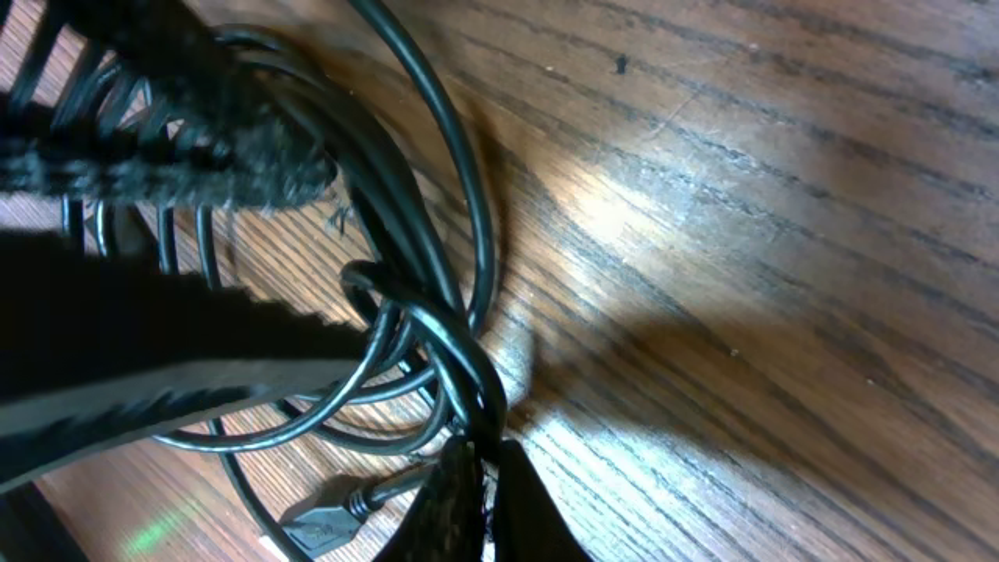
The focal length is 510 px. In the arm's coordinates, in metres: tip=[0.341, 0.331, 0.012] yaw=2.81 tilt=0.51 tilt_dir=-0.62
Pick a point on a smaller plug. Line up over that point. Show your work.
Smaller plug: at (323, 520)
Where the gripper would land: (536, 415)
Error right in the picture ≈ -0.066 m
Error up in the picture ≈ -0.054 m
Picture right, in the arm's axes = (cos(yaw), sin(yaw)) = (cos(2.81), sin(2.81)) = (-0.946, 0.326)
Picture up, in the arm's axes = (-sin(yaw), cos(yaw)) = (-0.326, -0.946)
Move = error right × picture right + error up × picture up = -0.066 × (-0.946, 0.326) + (-0.054) × (-0.326, -0.946) = (0.080, 0.030) m
Goal = tip + move = (0.341, 0.331) + (0.080, 0.030) = (0.421, 0.361) m
Distance to move = √(0.080² + 0.030²) = 0.085 m
Already lined up (within 0.02 m)? 0.085 ≥ 0.02, so no
